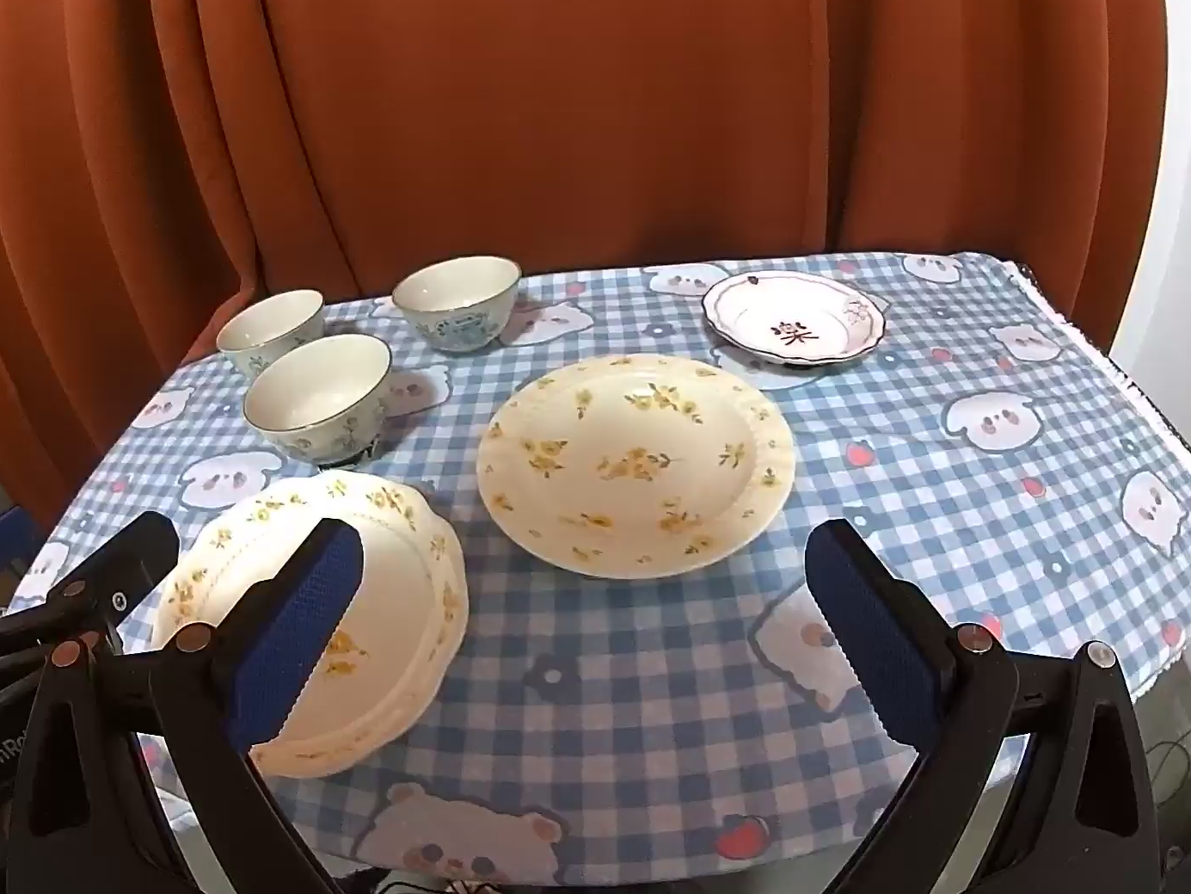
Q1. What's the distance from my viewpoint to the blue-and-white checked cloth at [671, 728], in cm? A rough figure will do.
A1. 22 cm

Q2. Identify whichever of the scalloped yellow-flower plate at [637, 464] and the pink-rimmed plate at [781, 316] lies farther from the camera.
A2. The pink-rimmed plate

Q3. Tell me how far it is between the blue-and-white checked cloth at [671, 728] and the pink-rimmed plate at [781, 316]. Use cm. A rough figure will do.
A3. 41 cm

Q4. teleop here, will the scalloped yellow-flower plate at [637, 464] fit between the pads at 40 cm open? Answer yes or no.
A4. Yes

